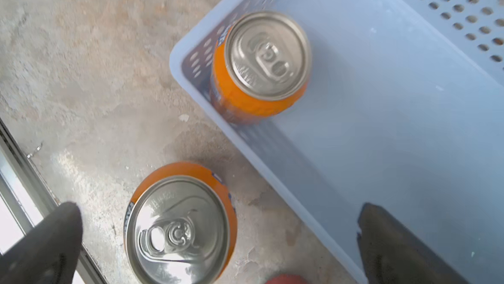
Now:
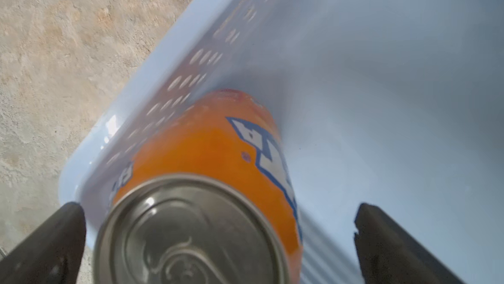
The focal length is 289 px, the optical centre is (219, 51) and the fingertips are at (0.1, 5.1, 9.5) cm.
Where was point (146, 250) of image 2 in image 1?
[247, 45]
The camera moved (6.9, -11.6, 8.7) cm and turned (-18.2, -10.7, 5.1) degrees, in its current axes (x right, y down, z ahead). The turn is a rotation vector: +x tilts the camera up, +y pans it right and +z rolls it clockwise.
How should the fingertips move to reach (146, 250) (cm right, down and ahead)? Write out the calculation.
Match in image 1: (247, 45)
Lens distortion: small
With the camera's turn undone = (247, 45) rotated by (18.2, 10.7, -5.1) degrees = (302, -58)
Shift in y = -58 − 250 = -308 px
Pixels from centre = -58 − 51 = -109 px
Depth = (focal length × move down − pixels from centre × move ahead) ÷ shift = (289 × (-11.6) − (-109) × 8.7) ÷ (-308) = (-3352.4 − (-948.3)) ÷ (-308) = -2404.1 ÷ (-308) = 7.8 cm
Right of the camera ≈ -1.9 cm
Down from the camera ≈ 5.0 cm
From the fingertips = (right, down, depth) − fingertips = (-1.9, 5.0, 7.8) − (0.1, 5.1, 9.5) = (-2.0, -0.1, -1.7) cm
Between the fingers? yes
